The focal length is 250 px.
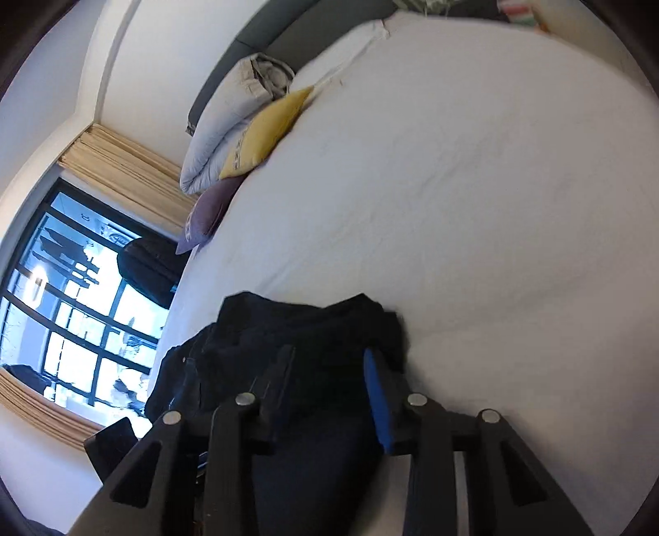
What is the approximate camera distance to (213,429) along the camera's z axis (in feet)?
0.199

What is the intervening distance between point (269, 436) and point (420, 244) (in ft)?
0.415

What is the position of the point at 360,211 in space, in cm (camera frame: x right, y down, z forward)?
(2.6, -6.2, 21.1)

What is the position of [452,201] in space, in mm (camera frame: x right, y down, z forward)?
(76, -51, 137)

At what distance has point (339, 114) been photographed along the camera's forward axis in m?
0.422

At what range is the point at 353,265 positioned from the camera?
0.183 metres

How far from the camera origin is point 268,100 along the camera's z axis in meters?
1.036

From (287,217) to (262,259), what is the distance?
0.223ft

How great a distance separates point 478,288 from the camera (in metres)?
0.103

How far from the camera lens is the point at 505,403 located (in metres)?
0.071

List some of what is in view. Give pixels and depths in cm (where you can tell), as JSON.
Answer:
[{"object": "pants", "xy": [313, 330]}, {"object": "yellow cushion", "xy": [267, 132], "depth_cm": 73.3}, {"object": "folded grey duvet", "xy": [231, 108], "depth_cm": 101.5}, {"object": "purple cushion", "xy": [205, 214], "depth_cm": 89.7}]

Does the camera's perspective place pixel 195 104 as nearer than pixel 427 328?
No

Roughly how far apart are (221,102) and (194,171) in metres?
0.544

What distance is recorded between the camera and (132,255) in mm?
1535

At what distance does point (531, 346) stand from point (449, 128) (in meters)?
0.183

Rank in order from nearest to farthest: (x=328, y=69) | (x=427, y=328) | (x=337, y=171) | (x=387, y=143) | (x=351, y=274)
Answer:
(x=427, y=328)
(x=351, y=274)
(x=387, y=143)
(x=337, y=171)
(x=328, y=69)

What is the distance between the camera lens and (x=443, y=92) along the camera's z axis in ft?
0.636

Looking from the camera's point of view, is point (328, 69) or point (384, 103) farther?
point (328, 69)
